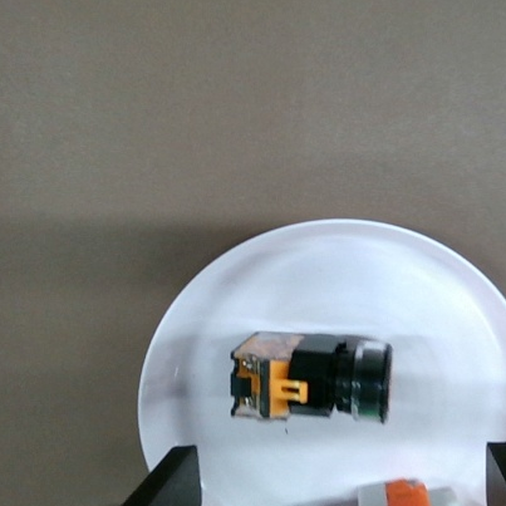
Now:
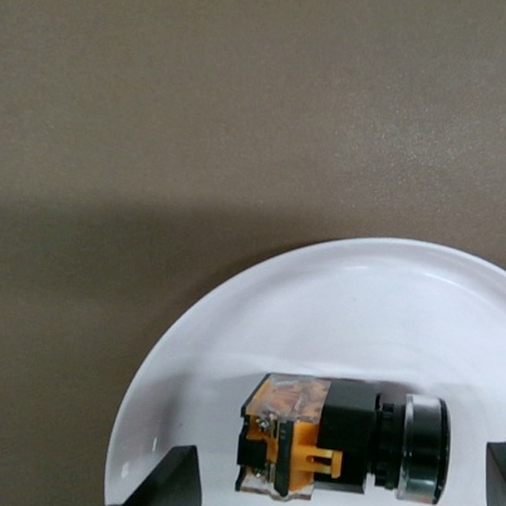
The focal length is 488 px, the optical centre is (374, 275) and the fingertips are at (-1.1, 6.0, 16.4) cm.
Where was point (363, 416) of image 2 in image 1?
[324, 356]
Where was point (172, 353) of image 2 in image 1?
[180, 319]
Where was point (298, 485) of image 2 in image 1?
[277, 409]
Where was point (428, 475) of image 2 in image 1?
[373, 399]
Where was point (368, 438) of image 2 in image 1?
[326, 373]
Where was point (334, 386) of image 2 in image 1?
[307, 338]
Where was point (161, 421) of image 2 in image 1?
[177, 372]
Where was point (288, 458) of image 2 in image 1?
[267, 389]
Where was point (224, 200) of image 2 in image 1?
[214, 198]
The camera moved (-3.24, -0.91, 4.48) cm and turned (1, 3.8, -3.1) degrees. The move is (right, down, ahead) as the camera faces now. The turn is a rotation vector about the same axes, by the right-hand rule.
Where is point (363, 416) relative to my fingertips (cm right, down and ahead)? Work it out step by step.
In image 1: (324, 356)
Lens distortion: small
With the camera's turn undone = (324, 356) rotated by (-1, -3.8, 3.1) degrees = (286, 362)
Shift in x = 286 - 363 = -77 px
Pixels from centre = 286 - 374 = -88 px
Depth = (focal length * move right - pixels from centre * move ahead) / shift = (488 * (-3.24) - (-88) * 4.48) / (-77) = (-1581.12 - (-394.24)) / (-77) = -1186.88 / (-77) = 15.4 cm
Right of the camera = (x - centre x) * depth / focal length = (363 - 374) * 15.4 / 488 = -0.3 cm
Down from the camera = (y - centre y) * depth / focal length = (416 - 275) * 15.4 / 488 = 4.4 cm
From the fingertips = (right, down, depth) - fingertips = (-0.3, 4.4, 15.4) - (-1.1, 6.0, 16.4) = (0.8, -1.6, -1.0) cm
Between the fingers? maybe
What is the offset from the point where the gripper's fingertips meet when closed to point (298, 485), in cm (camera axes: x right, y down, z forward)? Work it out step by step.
In image 1: (277, 409)
Lens distortion: small
With the camera's turn undone = (277, 409) rotated by (-1, -3.8, 3.1) degrees = (235, 414)
Shift in y = 414 - 485 = -71 px
Pixels from centre = 414 - 275 = 139 px
Depth = (focal length * move down - pixels from centre * move ahead) / shift = (488 * (-0.91) - 139 * 4.48) / (-71) = (-444.08 - 622.72) / (-71) = -1066.8 / (-71) = 15.0 cm
Right of the camera = (x - centre x) * depth / focal length = (298 - 374) * 15.0 / 488 = -2.3 cm
Down from the camera = (y - centre y) * depth / focal length = (485 - 275) * 15.0 / 488 = 6.5 cm
From the fingertips = (right, down, depth) - fingertips = (-2.3, 6.5, 15.0) - (-1.1, 6.0, 16.4) = (-1.2, 0.5, -1.4) cm
Between the fingers? yes
